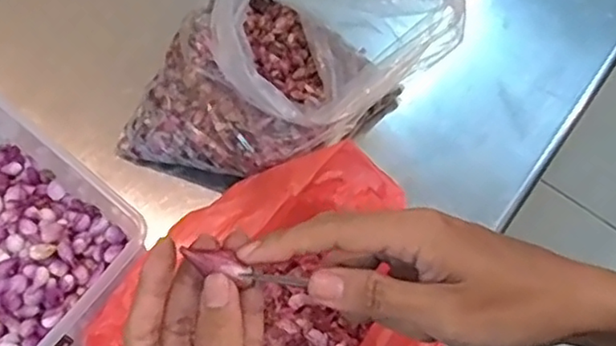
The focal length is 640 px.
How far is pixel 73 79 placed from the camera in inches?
42.35

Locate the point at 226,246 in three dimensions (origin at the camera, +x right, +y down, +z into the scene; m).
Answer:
(-0.040, 0.036, 0.304)

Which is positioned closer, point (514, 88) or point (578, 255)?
point (514, 88)

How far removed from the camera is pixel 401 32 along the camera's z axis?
0.670m

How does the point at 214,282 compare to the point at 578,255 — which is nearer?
the point at 214,282

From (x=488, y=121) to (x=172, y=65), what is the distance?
361 millimetres

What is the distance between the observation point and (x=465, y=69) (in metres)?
0.767

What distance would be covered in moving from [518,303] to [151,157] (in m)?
0.478

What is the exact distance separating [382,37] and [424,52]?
76 mm

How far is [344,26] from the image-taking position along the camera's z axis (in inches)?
27.66

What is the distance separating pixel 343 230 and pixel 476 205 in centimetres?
44.9

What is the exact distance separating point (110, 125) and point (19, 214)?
1.662 ft

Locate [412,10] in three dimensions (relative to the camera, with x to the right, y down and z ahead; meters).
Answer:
(0.102, -0.162, 0.657)

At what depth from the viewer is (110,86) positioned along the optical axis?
3.556 ft

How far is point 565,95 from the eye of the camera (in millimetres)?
774

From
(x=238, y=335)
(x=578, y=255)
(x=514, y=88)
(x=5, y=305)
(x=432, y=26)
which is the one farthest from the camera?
(x=578, y=255)

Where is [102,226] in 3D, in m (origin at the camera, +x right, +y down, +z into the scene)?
(-0.203, 0.053, 0.611)

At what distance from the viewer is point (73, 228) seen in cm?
61.0

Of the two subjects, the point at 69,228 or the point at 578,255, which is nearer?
the point at 69,228

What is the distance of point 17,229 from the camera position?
602 millimetres

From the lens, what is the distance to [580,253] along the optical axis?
5.089ft

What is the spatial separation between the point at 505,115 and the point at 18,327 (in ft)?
1.855

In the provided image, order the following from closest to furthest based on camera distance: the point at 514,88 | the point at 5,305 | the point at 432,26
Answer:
the point at 5,305, the point at 432,26, the point at 514,88
